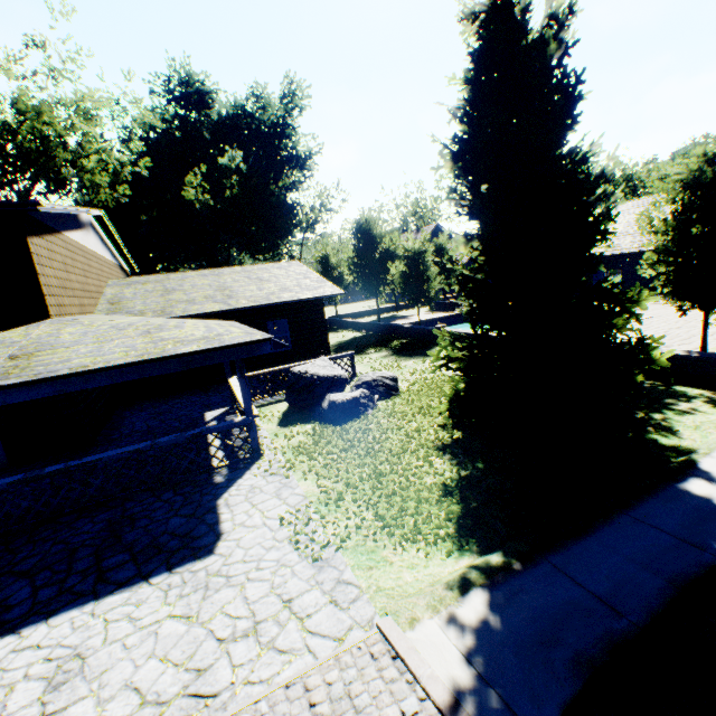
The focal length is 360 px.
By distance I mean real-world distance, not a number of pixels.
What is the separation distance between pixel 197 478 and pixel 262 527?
114 inches

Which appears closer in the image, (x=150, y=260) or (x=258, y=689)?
(x=258, y=689)

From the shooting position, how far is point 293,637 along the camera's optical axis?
4145mm

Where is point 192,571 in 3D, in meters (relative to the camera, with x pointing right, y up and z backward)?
(-2.48, -3.20, -5.38)

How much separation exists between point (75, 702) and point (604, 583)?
595 cm

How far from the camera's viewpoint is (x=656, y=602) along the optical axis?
389 cm

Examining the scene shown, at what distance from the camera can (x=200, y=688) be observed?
3.72 meters

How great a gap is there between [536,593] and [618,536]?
1.63 meters

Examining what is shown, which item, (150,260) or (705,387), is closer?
(705,387)

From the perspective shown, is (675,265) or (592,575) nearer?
(592,575)

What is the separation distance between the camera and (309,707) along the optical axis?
3.41 metres

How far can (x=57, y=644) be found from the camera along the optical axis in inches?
175

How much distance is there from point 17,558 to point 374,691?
6.65m

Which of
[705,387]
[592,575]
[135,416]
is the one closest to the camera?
[592,575]

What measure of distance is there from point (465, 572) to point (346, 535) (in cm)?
189

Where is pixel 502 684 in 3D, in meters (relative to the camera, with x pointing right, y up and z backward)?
(1.35, -3.03, -3.33)

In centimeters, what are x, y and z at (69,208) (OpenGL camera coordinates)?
(-987, 512, -1227)

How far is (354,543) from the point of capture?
5520mm

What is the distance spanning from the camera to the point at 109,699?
147 inches

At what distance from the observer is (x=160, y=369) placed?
715cm

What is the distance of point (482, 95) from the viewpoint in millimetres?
8336

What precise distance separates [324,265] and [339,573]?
32.7 meters

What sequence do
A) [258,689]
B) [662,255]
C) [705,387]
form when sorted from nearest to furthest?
[258,689], [705,387], [662,255]
